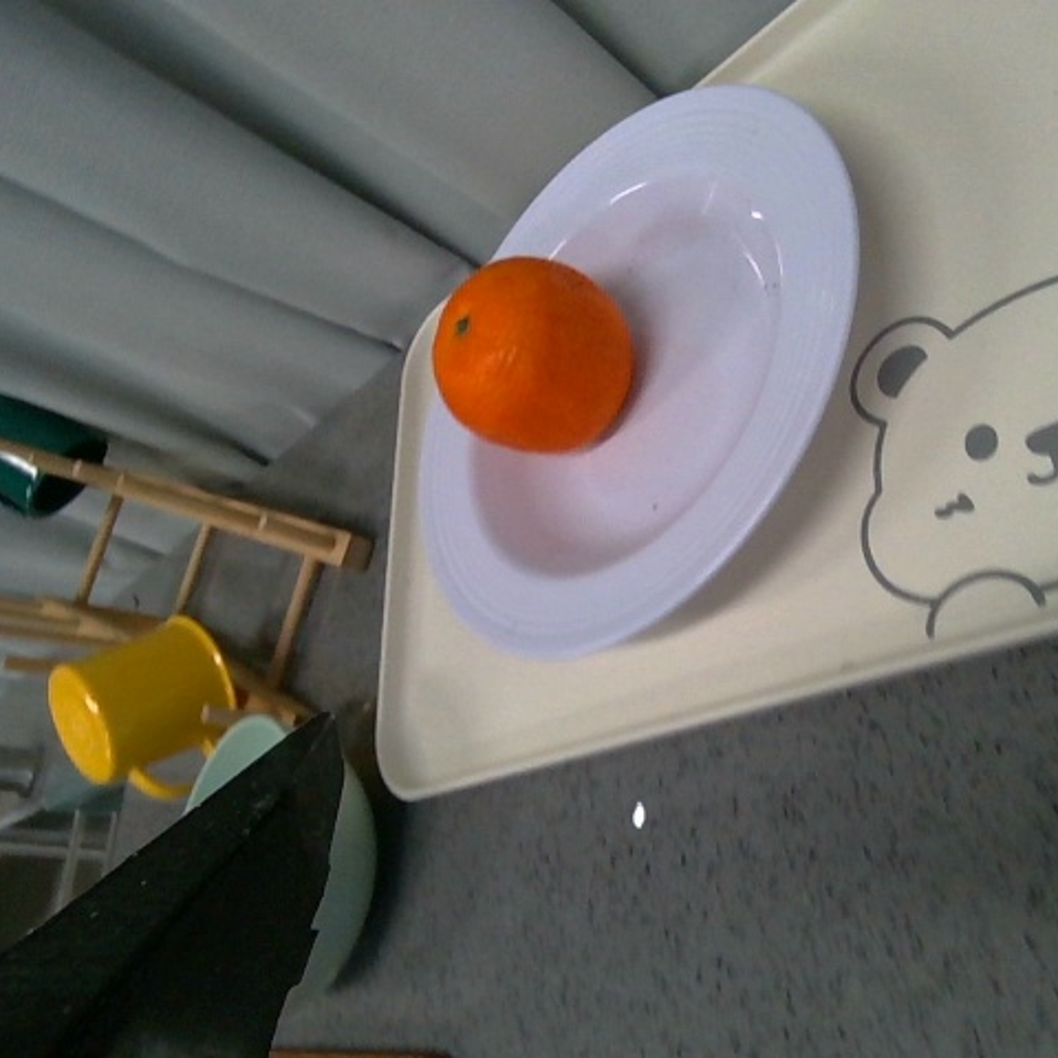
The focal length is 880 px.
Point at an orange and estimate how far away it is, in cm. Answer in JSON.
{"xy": [532, 353], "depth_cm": 31.5}
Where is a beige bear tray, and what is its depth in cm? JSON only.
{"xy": [1052, 265], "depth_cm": 23.9}
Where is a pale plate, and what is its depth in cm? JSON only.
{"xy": [743, 333], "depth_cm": 32.0}
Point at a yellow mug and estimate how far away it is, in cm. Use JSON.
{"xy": [137, 699], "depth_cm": 46.8}
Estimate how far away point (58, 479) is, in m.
0.61
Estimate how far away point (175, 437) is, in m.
0.64
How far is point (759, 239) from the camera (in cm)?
32.2
